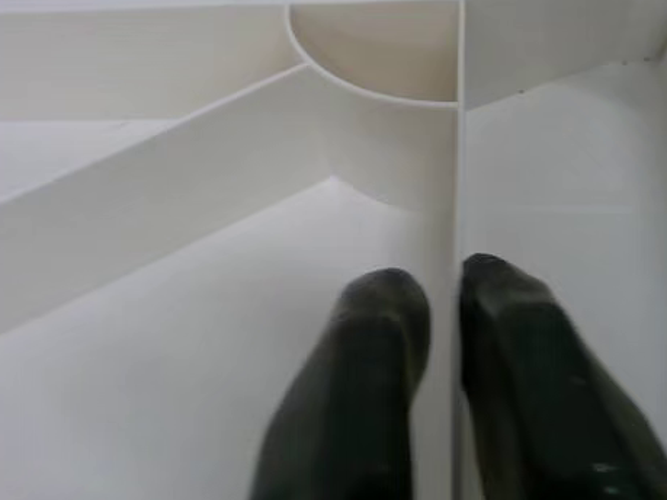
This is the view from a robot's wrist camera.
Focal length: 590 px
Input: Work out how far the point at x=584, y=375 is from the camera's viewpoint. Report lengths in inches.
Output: 2.5 inches
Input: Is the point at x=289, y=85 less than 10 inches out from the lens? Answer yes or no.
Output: yes
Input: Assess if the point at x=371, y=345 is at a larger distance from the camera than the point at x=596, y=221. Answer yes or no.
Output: no
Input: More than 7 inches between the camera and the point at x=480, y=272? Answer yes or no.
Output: no
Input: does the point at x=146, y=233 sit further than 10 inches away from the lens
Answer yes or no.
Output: no
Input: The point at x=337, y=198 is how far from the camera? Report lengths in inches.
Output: 6.3 inches
